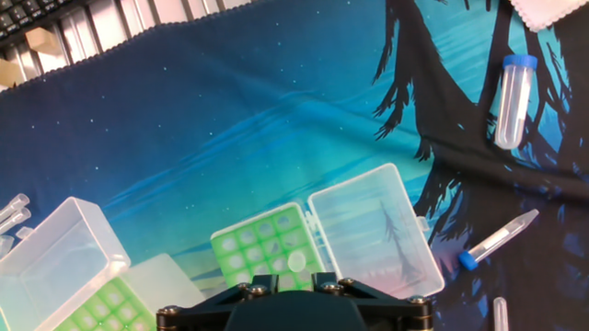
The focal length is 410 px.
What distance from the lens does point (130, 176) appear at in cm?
51.4

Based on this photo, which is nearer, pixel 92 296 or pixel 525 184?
pixel 92 296

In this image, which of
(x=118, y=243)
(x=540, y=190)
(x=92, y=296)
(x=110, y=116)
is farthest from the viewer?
(x=110, y=116)

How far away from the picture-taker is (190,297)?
505 millimetres

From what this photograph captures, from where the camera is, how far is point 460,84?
1.612 ft

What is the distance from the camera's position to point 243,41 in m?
0.503

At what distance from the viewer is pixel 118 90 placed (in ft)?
1.681

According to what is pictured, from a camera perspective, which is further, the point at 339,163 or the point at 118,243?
the point at 339,163

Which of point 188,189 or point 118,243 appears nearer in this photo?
point 118,243

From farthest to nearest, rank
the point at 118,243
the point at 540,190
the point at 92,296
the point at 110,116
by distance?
the point at 110,116, the point at 540,190, the point at 118,243, the point at 92,296

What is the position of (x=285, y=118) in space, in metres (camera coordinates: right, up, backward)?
(-0.015, 0.065, -0.501)

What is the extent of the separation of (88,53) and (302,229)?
0.359 meters

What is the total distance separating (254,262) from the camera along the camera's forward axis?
1.230 feet

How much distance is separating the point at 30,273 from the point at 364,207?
39.1 cm

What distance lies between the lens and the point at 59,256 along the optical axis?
51.2 cm

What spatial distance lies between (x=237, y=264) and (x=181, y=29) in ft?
0.984

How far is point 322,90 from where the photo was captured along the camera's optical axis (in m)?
0.500

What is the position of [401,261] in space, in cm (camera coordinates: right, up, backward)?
(12.4, -10.8, -49.8)

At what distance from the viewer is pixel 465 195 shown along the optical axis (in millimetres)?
493

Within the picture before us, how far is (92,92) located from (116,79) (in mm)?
34

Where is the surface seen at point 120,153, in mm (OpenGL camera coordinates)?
(-219, 23, -514)

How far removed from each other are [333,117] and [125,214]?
0.282 m

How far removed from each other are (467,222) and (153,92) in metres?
0.410
